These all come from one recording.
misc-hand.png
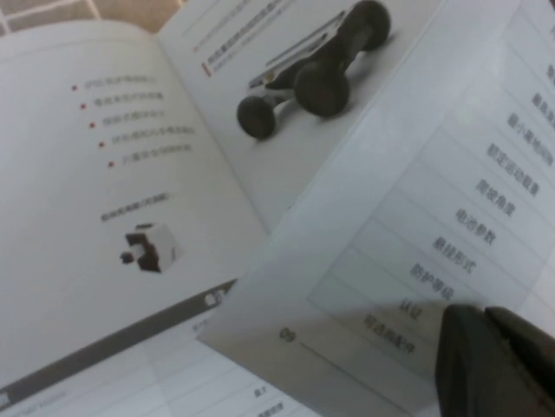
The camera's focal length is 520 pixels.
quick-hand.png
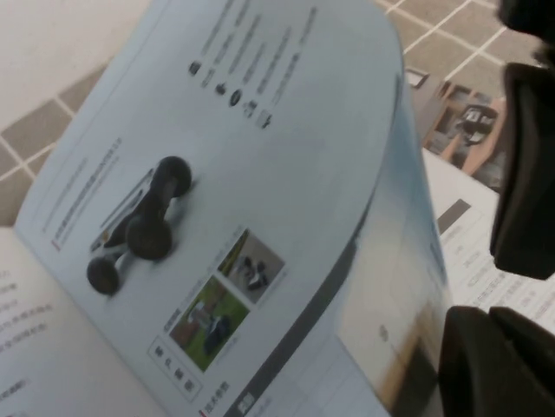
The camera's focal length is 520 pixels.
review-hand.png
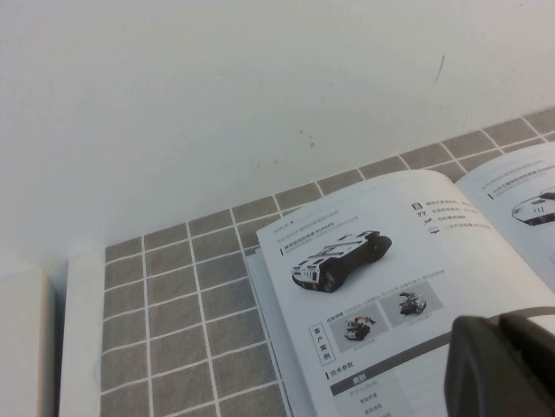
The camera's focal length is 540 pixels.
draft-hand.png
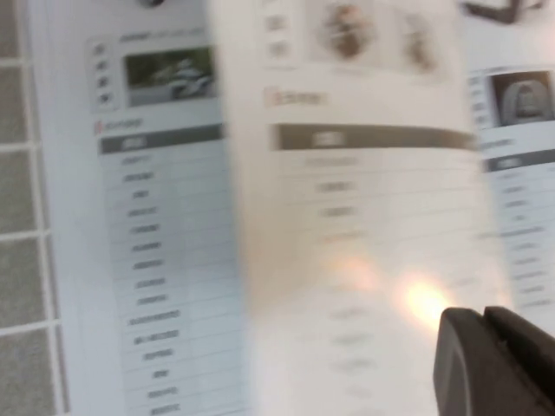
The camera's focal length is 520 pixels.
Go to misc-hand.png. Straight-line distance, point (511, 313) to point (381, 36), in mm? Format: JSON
{"answer_mm": 161}
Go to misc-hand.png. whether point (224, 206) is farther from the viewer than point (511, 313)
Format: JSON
{"answer": true}
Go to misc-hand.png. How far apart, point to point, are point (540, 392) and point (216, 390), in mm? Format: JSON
{"answer_mm": 142}
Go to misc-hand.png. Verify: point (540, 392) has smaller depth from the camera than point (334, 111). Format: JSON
{"answer": true}
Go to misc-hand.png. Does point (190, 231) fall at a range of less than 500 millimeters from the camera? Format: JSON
{"answer": true}
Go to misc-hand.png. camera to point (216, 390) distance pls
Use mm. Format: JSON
{"answer_mm": 199}
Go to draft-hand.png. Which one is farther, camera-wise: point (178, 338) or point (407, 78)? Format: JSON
{"answer": "point (407, 78)"}
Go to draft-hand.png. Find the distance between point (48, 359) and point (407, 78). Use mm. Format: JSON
{"answer_mm": 224}
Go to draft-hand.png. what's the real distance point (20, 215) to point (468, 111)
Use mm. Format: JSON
{"answer_mm": 243}
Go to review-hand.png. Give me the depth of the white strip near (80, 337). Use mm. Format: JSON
{"answer_mm": 483}
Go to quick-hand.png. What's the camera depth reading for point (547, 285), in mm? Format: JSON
{"answer_mm": 266}
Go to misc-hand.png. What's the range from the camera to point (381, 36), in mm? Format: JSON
{"answer_mm": 234}
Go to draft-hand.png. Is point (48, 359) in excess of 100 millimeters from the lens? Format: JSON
{"answer": true}
